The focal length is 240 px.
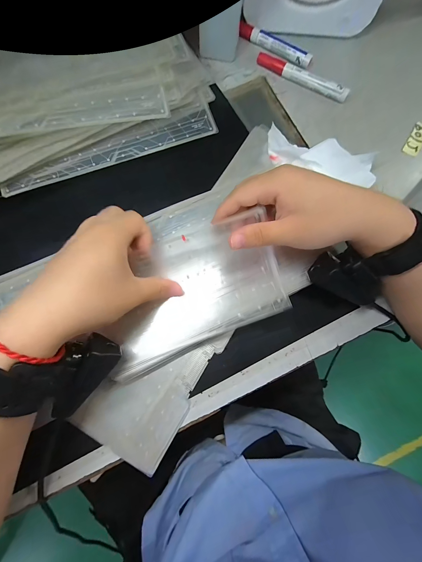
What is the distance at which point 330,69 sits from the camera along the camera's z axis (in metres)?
0.37

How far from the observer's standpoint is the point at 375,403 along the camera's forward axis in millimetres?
1069

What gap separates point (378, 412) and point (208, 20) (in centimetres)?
142.2

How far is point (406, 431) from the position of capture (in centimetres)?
101.3

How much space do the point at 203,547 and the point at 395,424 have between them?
3.829 ft

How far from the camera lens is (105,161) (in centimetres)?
29.9

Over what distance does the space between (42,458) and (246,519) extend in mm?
230

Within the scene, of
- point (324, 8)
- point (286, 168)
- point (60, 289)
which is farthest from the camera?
point (324, 8)

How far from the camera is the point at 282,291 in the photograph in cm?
25.3

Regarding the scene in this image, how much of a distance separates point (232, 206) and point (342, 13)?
1.222ft

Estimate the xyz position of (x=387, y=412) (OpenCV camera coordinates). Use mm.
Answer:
(781, 584, 1048)

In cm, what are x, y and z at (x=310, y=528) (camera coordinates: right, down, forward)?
(9.9, 24.7, 23.6)

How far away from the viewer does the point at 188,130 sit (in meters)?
0.31

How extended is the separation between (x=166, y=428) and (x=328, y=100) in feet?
1.59

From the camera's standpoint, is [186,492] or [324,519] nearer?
[324,519]

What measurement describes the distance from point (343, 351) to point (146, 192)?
1139 millimetres

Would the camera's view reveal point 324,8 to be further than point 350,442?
No

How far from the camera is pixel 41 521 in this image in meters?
0.97

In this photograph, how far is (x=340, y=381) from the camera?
3.744 ft

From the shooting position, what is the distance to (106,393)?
25.8cm

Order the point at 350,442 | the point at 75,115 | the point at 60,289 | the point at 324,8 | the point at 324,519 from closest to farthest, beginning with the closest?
the point at 60,289 → the point at 324,519 → the point at 75,115 → the point at 324,8 → the point at 350,442

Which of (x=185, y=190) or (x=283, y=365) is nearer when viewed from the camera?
(x=283, y=365)

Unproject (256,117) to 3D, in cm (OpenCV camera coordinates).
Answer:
(6.5, -23.4, 33.8)
